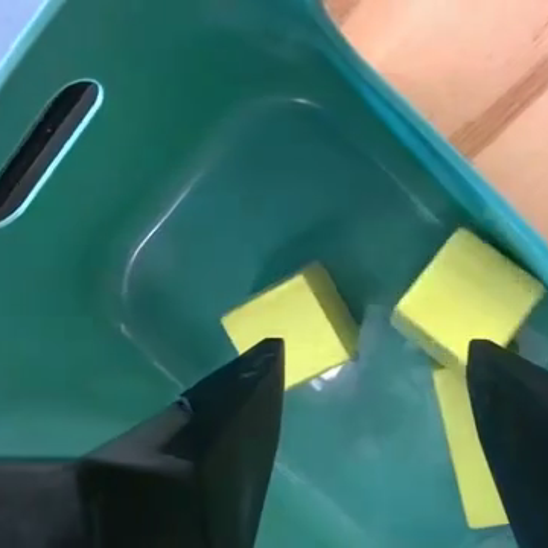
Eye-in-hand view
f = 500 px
Checking alignment with the green bin near (223, 160): does the arm go left or right?
left
hmm, the yellow-green block near (297, 312)... left of my hand or right?
left
Based on the wrist camera, what up or down move of the end effector aligns it with the green bin near (223, 160) (centimeters)? No need to be exact.
up 4
Distance the end effector must still advance to draw level with the green bin near (223, 160) (centimeters)? No need to be exact. Leave out the unit.
7
What's the forward offset of the yellow-green block near (297, 312) from the fingertips along the tool axis (centimeters)? No need to be exact. Leave out the unit.
4
